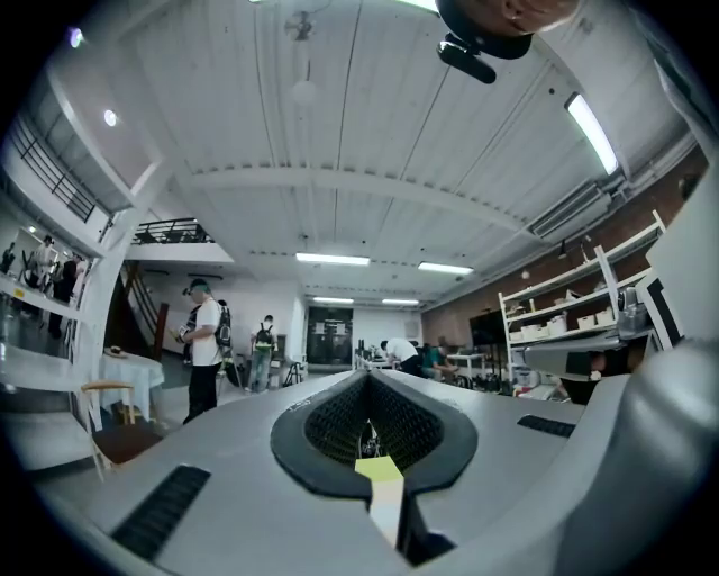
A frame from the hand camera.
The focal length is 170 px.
Which of point (470,266) and point (488,231) is at the front, depth-wise? Format: JSON Answer: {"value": "point (488,231)"}
What is the distance between the camera and point (227,392) (meters)? Format: JSON Answer: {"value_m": 2.51}
how much deeper in the frame is point (499,327) than point (305,138)
Use meters. Format: JSON Answer: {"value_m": 1.98}
Point (488,231) and point (288,160): distance (meters)? Format: JSON Answer: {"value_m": 3.25}
depth of point (433,363)
Use meters. Format: JSON Answer: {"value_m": 3.25}
